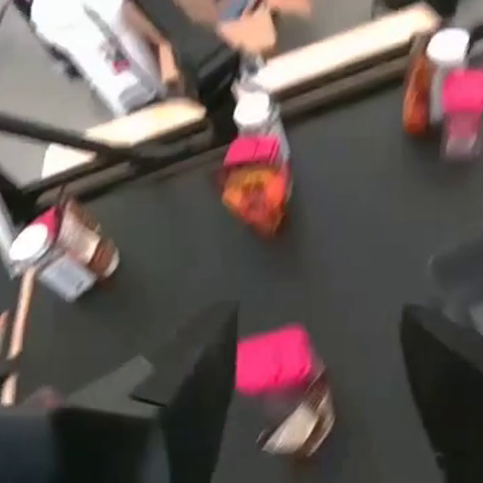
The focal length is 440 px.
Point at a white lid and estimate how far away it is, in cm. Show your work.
Position in the image: (448, 42)
Opposite edges: (427, 46), (467, 46)
Size in the image = 467 - 427 = 40 px
Actual size ≈ 4.7 cm
Depth = focal length · actual size / size in the image = 440 · 4.7 / 40 = 51.7 cm
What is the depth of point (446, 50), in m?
0.537
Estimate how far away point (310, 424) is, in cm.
36.1
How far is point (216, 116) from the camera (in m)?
0.644
